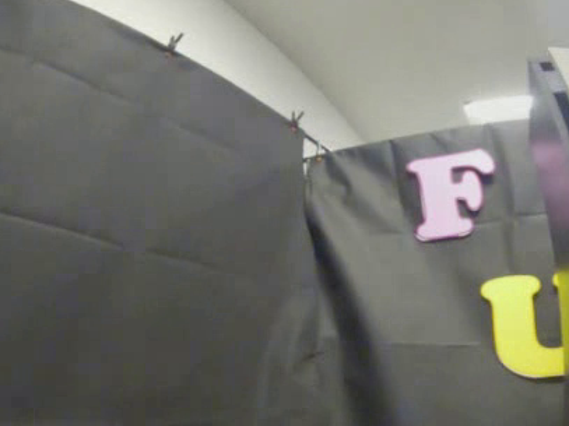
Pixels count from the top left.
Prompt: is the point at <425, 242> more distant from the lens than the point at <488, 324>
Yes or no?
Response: yes

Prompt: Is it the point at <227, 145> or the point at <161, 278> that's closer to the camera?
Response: the point at <161, 278>

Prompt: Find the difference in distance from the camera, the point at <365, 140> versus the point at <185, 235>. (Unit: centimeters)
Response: 283.0 cm

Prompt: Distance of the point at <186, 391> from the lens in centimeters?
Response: 81.7 cm

